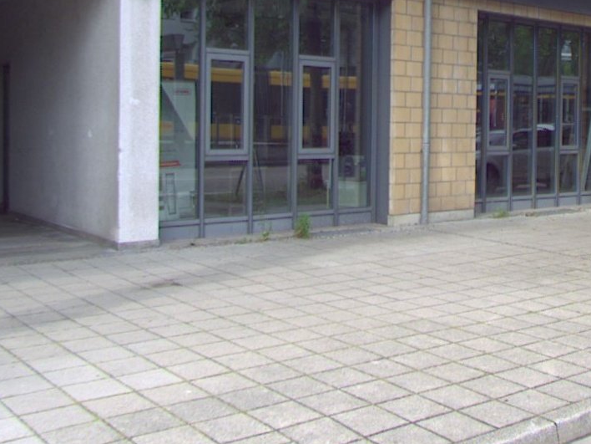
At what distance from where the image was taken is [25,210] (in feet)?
38.2

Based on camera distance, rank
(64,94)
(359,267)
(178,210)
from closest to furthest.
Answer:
1. (359,267)
2. (64,94)
3. (178,210)

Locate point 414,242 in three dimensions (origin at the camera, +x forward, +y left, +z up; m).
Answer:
(9.49, -1.38, -0.23)

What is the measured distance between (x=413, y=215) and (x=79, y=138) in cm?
443

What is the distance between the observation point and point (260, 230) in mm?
10283

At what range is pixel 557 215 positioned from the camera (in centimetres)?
1224

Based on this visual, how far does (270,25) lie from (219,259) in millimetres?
12091

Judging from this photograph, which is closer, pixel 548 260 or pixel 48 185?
pixel 548 260

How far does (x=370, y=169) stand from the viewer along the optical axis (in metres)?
11.4

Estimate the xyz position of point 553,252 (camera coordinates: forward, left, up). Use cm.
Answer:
(897, -286, -33)

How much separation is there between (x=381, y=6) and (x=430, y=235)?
10.3ft

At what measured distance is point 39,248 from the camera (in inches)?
357

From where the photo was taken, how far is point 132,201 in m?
9.11

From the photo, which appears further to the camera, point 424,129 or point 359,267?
point 424,129

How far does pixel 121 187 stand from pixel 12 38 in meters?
4.12

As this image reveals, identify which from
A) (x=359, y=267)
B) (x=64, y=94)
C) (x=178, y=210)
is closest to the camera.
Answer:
(x=359, y=267)

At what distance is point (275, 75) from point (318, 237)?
34.2ft

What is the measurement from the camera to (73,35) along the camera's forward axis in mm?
9963

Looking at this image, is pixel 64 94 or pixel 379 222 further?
pixel 379 222

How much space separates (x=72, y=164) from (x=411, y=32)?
15.2 ft

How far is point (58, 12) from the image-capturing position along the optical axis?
10300 millimetres

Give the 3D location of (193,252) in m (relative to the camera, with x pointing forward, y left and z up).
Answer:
(8.96, 1.05, -0.29)

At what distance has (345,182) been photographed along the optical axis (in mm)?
13711
